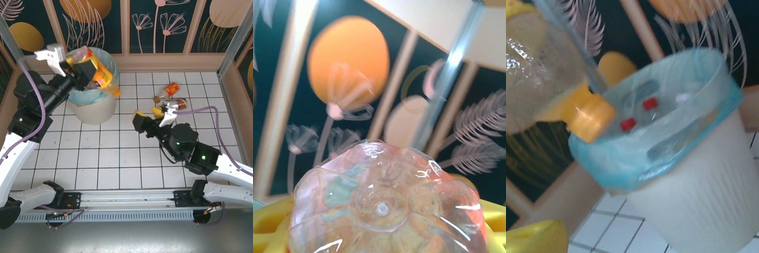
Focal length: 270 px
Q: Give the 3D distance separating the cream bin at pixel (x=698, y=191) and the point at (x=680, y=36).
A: About 439 mm.
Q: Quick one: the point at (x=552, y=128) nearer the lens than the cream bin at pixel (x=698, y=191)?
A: Nope.
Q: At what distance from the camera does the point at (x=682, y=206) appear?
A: About 379 mm.
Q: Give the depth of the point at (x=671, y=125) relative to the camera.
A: About 313 mm.
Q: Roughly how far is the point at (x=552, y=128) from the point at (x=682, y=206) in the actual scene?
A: About 545 mm.
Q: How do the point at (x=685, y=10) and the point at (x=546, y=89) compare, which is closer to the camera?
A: The point at (x=546, y=89).
